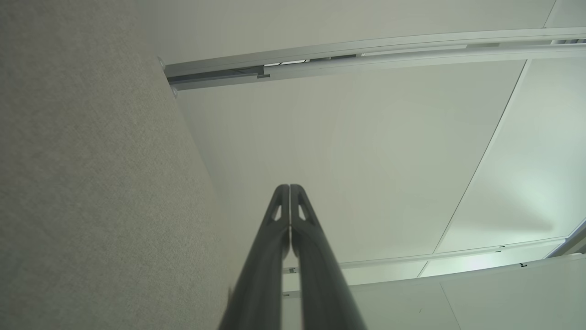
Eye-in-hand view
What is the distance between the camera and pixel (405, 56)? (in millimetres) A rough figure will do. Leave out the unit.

576

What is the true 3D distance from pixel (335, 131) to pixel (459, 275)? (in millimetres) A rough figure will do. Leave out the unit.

1018

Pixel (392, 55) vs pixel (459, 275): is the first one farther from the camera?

Nope

